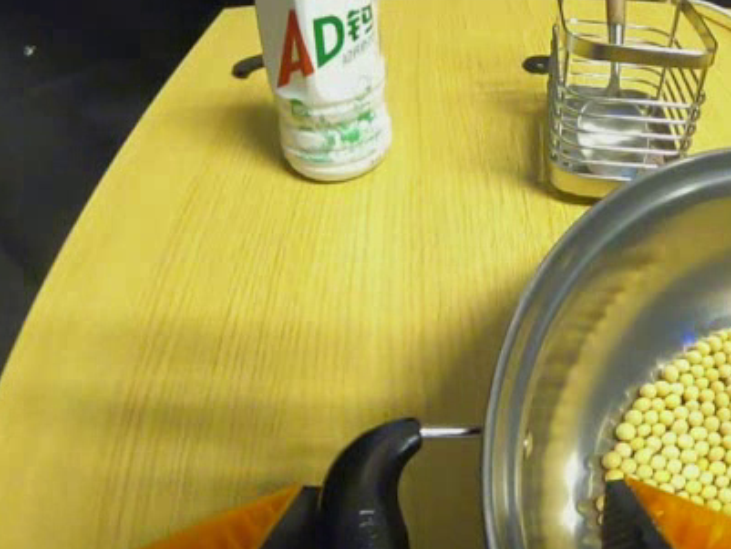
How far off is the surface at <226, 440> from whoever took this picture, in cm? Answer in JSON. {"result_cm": 21.2}
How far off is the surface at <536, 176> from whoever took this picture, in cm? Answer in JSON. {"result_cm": 30.5}
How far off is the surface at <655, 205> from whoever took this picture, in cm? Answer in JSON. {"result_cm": 18.0}
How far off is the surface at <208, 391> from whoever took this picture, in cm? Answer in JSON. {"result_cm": 22.8}
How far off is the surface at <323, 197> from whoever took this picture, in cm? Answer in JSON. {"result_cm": 30.6}
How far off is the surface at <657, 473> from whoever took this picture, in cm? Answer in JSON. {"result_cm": 17.9}
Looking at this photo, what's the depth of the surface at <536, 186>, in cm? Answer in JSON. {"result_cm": 29.9}
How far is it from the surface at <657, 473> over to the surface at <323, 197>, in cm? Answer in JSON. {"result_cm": 21.9}
